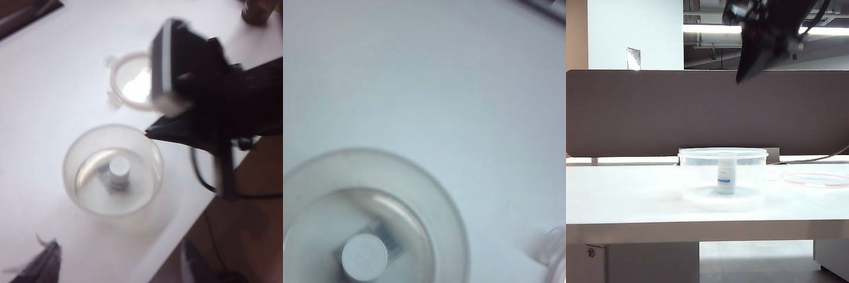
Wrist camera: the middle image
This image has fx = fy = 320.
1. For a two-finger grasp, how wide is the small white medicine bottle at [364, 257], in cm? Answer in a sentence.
The span of the small white medicine bottle at [364, 257] from edge to edge is 3.4 cm.
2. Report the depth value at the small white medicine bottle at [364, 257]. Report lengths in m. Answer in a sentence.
Looking through the camera, the small white medicine bottle at [364, 257] is about 0.220 m away.
